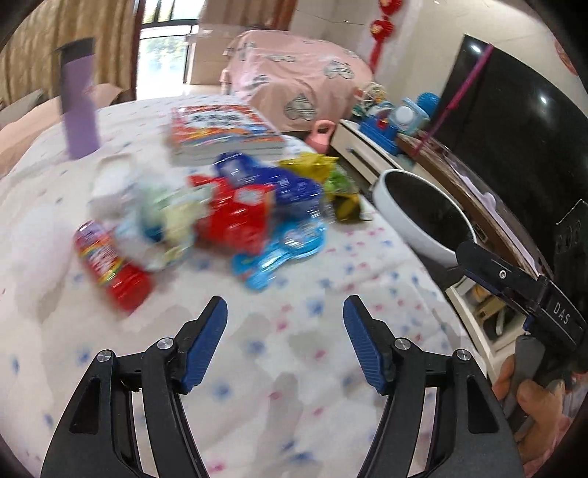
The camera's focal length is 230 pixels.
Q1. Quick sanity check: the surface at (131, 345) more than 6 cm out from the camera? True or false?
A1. true

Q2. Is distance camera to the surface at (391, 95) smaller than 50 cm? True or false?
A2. false

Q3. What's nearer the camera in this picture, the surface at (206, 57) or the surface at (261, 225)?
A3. the surface at (261, 225)

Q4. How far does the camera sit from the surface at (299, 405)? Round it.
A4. 12 cm

